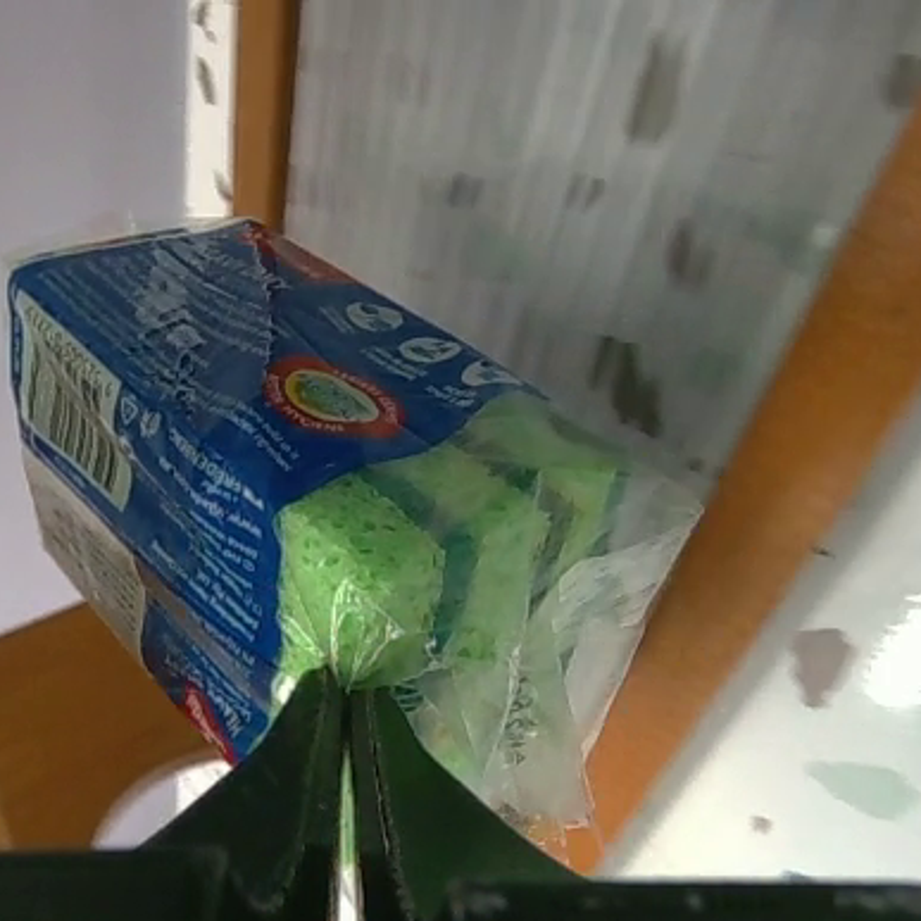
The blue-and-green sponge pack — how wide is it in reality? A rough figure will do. 9 cm
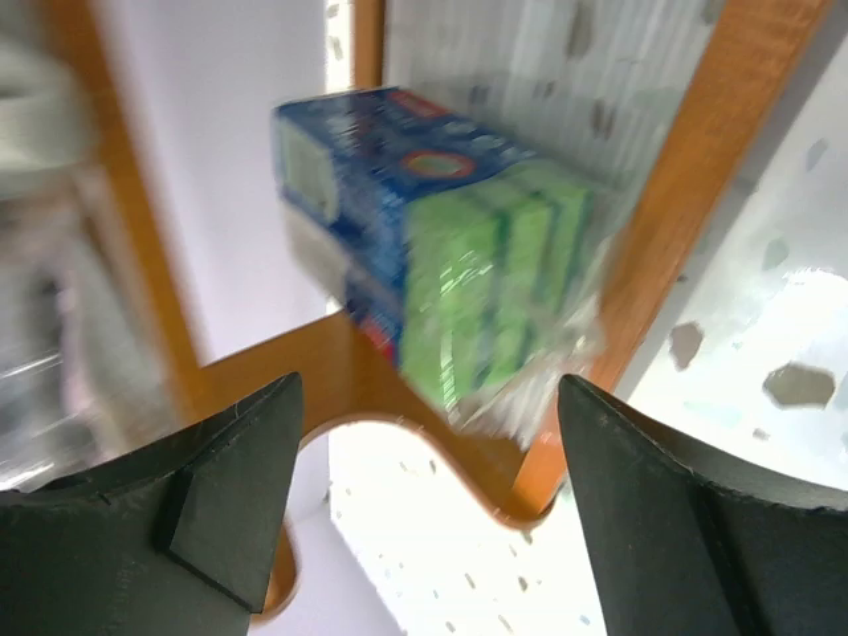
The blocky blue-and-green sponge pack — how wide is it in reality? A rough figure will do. 8 cm
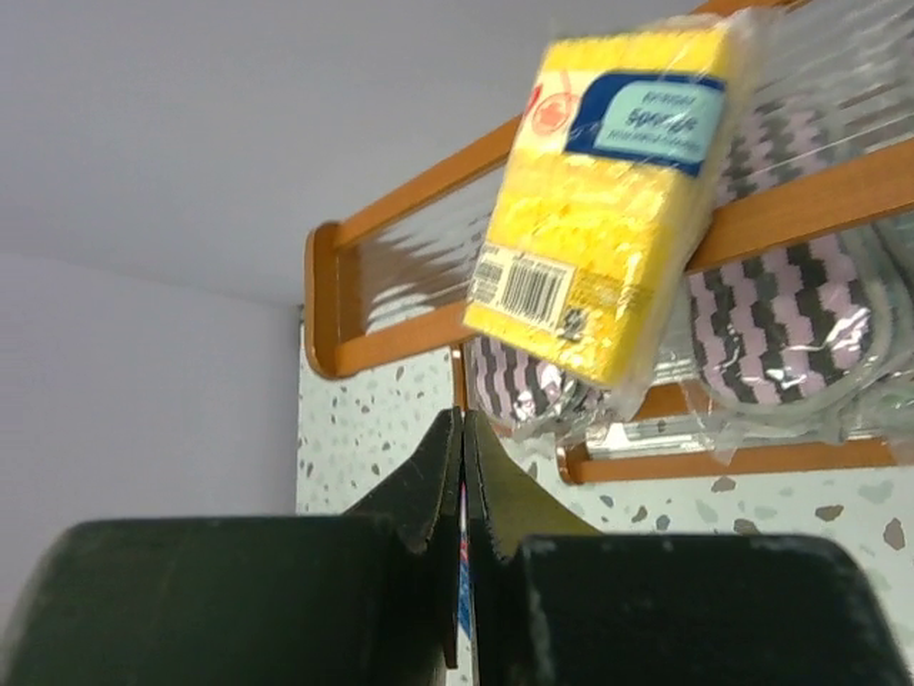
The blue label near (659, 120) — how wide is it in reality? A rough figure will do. 3 cm
